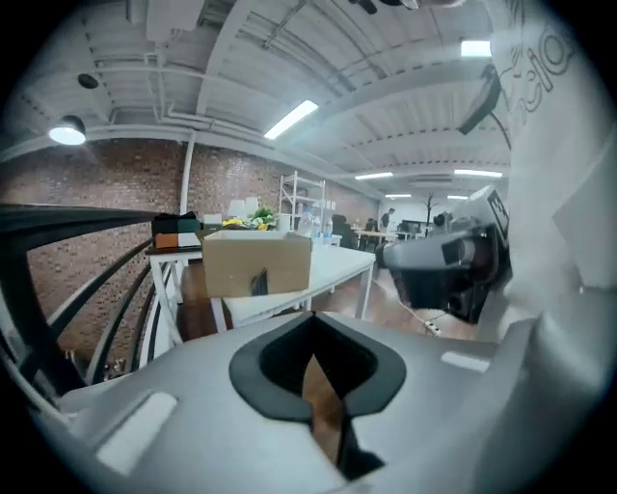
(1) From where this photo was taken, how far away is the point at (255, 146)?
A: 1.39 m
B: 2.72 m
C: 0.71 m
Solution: B
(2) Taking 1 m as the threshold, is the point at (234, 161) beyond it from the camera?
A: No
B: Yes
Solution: B
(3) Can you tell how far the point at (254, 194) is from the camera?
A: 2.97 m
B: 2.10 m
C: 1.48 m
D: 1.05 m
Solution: A
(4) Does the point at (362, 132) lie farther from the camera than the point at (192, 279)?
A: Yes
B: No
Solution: A
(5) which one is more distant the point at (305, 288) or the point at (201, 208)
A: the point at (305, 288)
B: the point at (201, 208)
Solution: B
